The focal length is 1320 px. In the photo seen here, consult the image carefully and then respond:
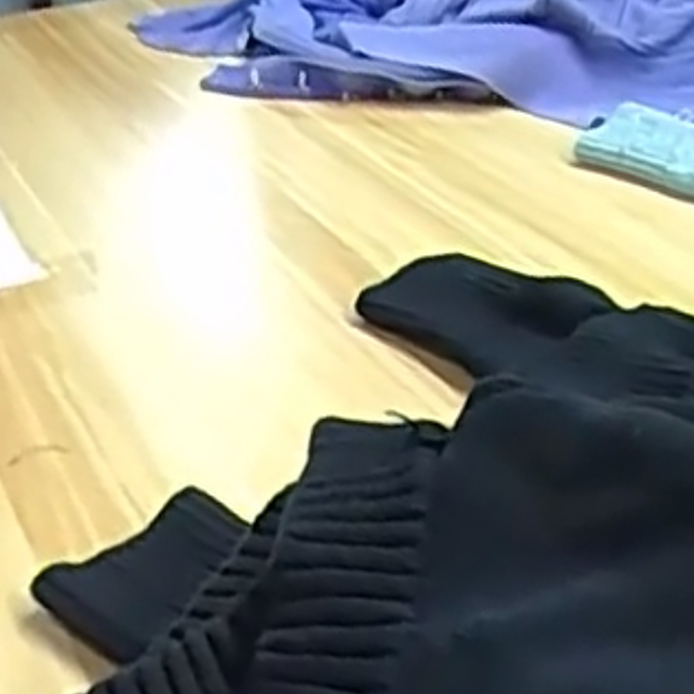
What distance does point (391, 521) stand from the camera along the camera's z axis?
0.356m

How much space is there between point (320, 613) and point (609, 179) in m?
0.542

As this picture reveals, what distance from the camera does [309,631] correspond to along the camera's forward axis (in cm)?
33.6

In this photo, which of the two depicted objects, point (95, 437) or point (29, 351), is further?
point (29, 351)

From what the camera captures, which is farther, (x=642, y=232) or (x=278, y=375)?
(x=642, y=232)

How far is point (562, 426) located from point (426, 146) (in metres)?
0.552

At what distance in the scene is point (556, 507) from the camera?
35.3 cm

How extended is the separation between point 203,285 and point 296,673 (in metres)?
0.441

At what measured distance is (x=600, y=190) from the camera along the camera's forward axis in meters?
0.823

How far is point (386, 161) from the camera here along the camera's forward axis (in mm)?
874

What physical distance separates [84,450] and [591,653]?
333 millimetres

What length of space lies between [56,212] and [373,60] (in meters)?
0.274

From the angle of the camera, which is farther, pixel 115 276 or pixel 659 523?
pixel 115 276

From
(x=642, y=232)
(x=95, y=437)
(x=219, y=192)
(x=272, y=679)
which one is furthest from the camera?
(x=219, y=192)

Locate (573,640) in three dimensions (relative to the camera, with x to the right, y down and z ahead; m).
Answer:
(0.054, 0.069, 0.318)

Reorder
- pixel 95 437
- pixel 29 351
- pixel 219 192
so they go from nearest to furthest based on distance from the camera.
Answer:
pixel 95 437 < pixel 29 351 < pixel 219 192

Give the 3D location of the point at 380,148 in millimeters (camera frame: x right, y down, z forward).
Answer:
(23, -135, 896)

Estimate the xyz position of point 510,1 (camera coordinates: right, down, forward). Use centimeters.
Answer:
(12.0, -25.5, 96.0)

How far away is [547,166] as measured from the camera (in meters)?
0.848

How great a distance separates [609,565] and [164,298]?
0.448 m

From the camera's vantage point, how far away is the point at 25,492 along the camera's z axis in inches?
22.94

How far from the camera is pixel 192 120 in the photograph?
37.75 inches

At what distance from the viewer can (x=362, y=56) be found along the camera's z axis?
976 millimetres
